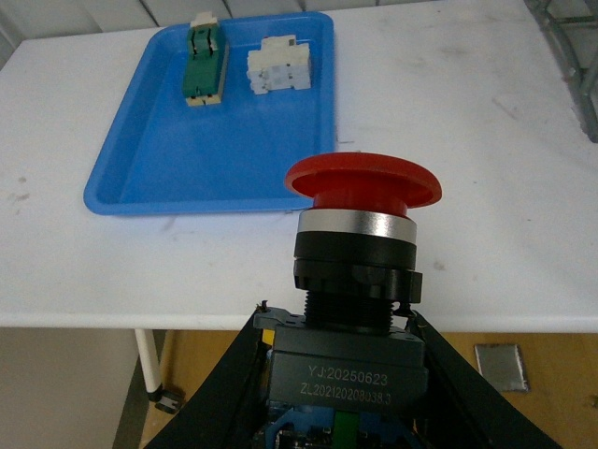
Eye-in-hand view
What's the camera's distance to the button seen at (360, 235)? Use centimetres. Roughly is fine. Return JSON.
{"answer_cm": 8}

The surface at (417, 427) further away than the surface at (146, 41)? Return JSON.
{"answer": false}

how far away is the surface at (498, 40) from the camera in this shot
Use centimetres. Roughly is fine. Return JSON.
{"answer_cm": 49}

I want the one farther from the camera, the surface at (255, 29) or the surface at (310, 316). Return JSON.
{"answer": "surface at (255, 29)"}

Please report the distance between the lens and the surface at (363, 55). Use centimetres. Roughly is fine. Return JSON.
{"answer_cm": 49}

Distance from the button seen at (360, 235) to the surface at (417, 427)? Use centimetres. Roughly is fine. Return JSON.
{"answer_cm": 4}

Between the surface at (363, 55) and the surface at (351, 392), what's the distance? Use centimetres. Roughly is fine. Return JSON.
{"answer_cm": 50}

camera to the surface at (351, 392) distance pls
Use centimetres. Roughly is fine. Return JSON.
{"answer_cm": 7}

